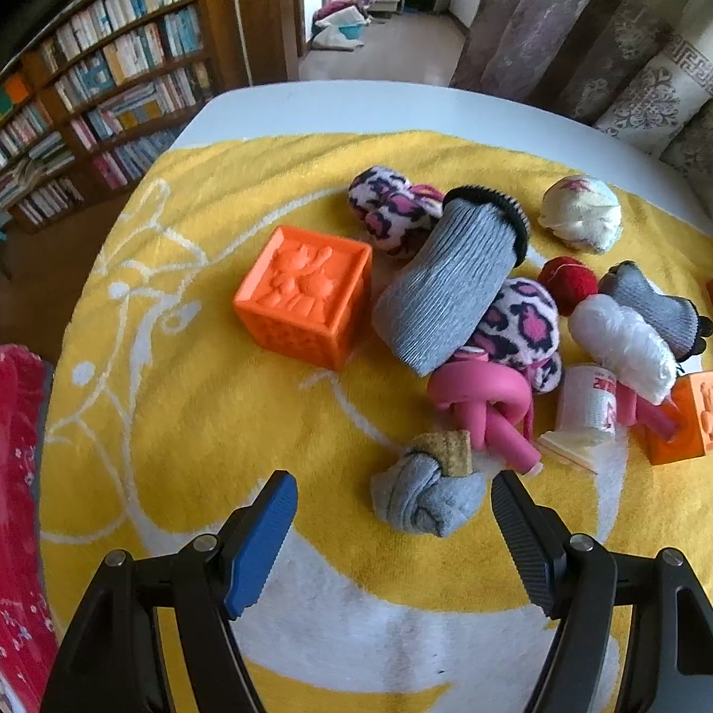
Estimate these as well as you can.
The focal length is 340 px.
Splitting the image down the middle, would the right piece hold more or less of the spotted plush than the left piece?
more
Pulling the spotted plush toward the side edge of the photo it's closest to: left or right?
right
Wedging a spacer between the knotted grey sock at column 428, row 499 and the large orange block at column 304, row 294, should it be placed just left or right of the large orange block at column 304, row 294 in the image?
right
